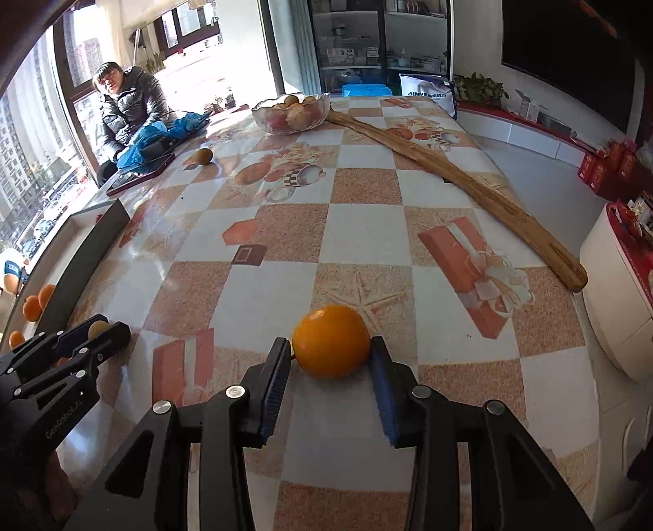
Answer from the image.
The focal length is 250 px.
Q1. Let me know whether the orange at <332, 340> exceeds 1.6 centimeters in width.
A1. yes

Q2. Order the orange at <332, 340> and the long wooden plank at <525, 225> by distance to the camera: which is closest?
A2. the orange

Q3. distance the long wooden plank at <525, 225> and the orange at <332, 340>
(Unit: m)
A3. 0.178 meters

